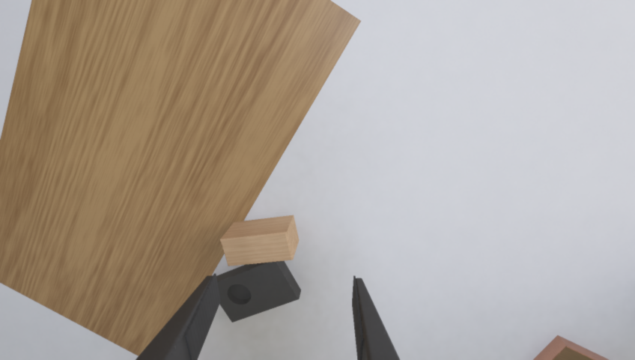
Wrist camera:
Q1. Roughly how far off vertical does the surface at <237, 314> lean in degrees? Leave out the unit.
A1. 90

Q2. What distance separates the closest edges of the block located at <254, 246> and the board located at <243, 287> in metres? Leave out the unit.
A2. 0.009

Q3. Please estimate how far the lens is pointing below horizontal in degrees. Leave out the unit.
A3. 71

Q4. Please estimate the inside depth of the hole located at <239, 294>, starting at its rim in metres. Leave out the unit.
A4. 0.007

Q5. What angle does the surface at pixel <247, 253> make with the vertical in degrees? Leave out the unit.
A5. 90

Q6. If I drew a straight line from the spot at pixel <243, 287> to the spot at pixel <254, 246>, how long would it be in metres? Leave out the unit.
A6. 0.066

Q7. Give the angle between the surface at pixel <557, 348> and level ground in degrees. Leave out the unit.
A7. 89

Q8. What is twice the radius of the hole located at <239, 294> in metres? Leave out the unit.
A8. 0.021

